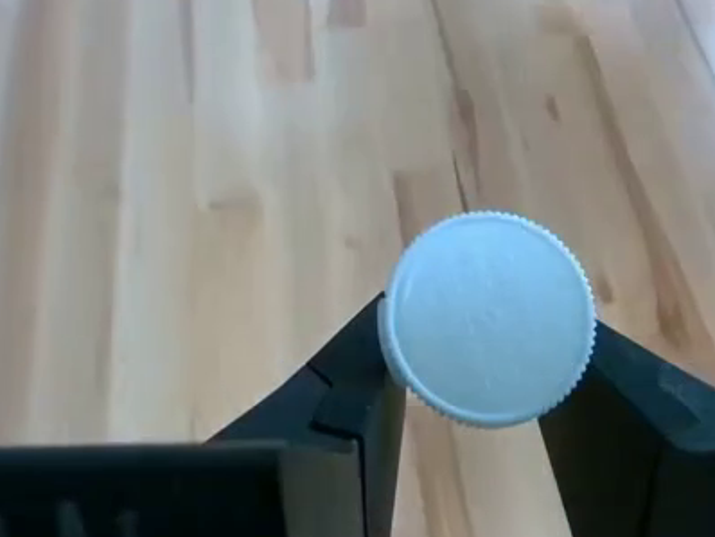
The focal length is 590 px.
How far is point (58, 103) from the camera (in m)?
0.398
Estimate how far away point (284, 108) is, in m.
0.414
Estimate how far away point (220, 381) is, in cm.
33.5
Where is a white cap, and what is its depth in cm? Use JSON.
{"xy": [489, 308], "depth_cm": 7.1}
